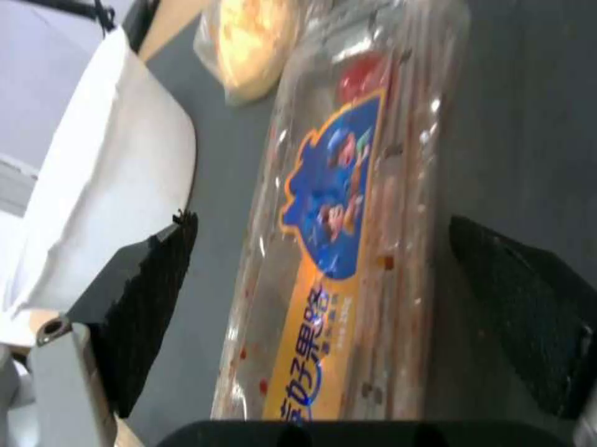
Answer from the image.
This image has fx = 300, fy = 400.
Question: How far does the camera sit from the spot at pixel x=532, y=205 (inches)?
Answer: 4.5

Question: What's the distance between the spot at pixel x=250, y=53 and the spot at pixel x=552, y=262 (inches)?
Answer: 8.3

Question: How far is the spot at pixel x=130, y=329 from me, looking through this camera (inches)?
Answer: 3.0

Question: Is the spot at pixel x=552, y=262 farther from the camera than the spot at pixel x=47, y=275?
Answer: no

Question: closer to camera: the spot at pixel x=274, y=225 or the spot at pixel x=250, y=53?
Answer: spot at pixel x=274, y=225

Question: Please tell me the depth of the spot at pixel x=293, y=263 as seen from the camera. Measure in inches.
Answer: 5.4

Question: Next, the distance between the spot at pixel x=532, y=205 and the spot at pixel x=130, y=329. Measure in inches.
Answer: 5.5

